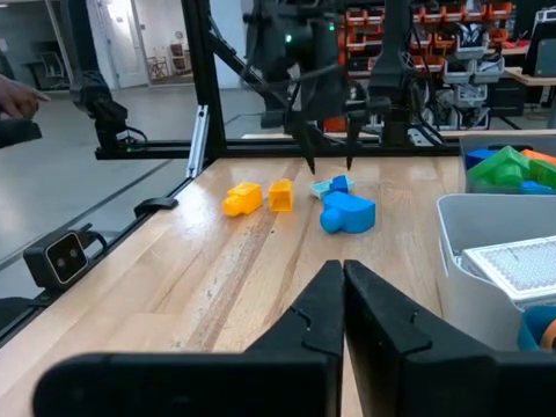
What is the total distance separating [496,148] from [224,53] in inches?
20.08

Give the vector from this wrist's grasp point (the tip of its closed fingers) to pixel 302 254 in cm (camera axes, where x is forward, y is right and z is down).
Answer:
(32.3, 1.1, 3.3)

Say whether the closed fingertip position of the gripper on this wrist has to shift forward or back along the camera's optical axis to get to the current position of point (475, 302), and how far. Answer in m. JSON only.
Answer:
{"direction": "forward", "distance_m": 0.139}

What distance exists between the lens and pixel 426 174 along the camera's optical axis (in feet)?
2.015

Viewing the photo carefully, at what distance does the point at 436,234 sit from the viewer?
1.444ft

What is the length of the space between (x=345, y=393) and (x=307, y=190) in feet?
1.222

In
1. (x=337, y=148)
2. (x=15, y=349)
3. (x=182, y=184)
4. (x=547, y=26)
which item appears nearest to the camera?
(x=15, y=349)

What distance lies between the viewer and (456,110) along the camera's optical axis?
2178mm

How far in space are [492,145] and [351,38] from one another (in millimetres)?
2160

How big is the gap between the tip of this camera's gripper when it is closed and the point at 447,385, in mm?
66

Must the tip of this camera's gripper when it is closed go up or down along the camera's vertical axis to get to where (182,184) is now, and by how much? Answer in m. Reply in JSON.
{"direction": "up", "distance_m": 0.060}

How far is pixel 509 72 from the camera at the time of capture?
6.787 ft

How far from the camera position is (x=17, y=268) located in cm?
209.1

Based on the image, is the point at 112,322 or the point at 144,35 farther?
the point at 144,35

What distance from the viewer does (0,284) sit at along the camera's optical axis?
195.9 centimetres

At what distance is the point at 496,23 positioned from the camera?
2012mm

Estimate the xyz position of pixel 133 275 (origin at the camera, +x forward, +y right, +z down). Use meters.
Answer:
(0.425, -0.158, 0.073)

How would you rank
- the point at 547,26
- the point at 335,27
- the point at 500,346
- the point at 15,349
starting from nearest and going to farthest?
the point at 500,346 → the point at 15,349 → the point at 335,27 → the point at 547,26

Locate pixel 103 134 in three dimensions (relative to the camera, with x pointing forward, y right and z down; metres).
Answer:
(0.842, -0.377, -0.160)

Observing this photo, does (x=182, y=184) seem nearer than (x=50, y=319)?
No

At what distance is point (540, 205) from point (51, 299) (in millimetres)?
482

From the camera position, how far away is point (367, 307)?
0.243ft

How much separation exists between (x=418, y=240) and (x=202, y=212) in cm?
30.5

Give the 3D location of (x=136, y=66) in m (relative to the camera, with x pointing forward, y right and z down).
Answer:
(4.812, -1.762, -1.772)

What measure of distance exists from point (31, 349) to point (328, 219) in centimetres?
31.8

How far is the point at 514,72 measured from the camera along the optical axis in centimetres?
205.0

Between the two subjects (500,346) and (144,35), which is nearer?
(500,346)
